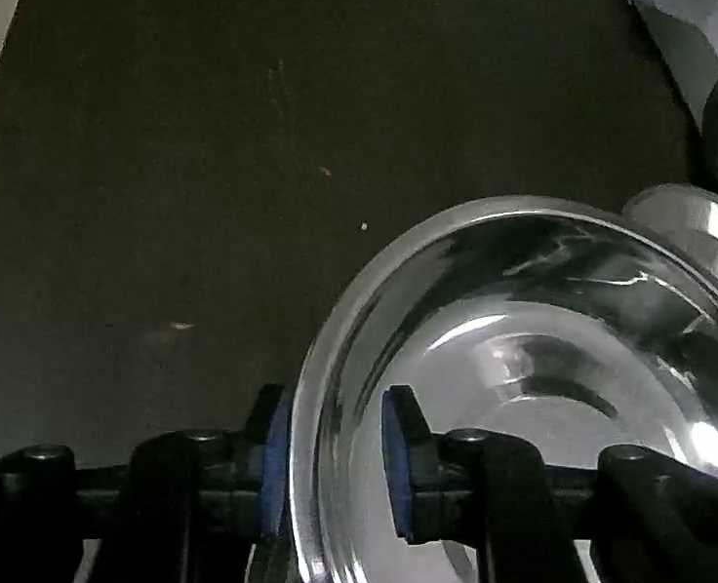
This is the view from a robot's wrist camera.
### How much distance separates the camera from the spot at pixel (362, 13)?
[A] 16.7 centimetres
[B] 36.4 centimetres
B

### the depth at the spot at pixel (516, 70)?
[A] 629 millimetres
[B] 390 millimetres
B

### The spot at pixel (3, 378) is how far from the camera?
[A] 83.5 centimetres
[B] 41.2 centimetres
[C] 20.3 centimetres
C

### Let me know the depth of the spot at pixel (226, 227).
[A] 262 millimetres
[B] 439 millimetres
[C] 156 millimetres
A

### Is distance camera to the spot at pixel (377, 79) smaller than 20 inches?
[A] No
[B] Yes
B

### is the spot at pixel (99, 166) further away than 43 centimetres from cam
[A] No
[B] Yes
A

